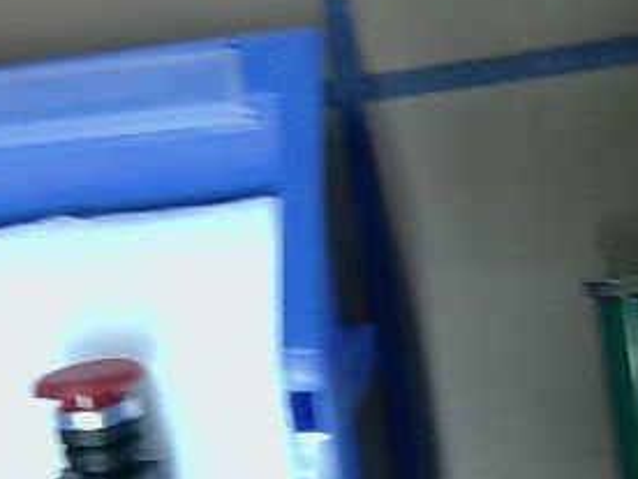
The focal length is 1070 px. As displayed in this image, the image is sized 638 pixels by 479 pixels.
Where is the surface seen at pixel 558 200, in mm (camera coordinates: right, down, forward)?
(90, -15, 400)

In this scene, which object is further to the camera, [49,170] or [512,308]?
[512,308]

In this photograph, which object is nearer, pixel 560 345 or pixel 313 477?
pixel 313 477

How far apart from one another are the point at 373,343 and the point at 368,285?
2.4 cm

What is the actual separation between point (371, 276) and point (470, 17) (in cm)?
10.3

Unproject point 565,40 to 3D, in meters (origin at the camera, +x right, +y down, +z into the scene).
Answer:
(0.091, -0.073, 0.397)

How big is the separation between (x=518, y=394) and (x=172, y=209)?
14.7 cm

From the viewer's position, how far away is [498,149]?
1.320 ft

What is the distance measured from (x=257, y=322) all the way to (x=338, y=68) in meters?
0.101

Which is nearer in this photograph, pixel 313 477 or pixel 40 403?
pixel 313 477

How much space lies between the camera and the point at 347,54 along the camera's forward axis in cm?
40.9

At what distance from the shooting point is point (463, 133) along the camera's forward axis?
404 millimetres

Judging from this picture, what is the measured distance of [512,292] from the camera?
404mm

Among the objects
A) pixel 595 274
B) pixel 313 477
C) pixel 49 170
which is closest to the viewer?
pixel 313 477

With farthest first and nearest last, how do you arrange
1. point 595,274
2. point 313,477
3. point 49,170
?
point 595,274
point 49,170
point 313,477

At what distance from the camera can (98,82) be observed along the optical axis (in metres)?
0.368

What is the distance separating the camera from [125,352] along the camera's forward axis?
0.395 meters

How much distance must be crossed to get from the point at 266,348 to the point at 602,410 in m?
0.131

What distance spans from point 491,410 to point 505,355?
0.022m

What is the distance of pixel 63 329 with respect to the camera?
0.398 meters

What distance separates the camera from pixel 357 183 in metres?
0.411

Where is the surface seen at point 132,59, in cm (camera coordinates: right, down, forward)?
(-6.2, -6.0, 37.4)

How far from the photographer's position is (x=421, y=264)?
1.339 ft
